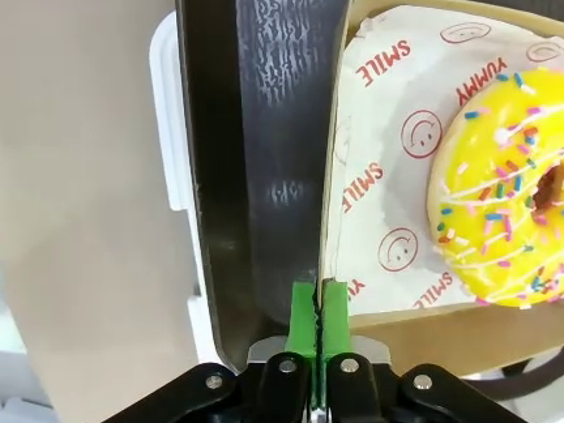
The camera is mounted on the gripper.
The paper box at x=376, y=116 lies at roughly 6 in from the camera.
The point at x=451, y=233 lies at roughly 6 in from the camera.
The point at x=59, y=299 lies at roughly 19 in from the camera.
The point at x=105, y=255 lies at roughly 18 in from the camera.
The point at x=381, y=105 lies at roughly 6 in from the camera.
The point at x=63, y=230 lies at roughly 18 in from the camera.
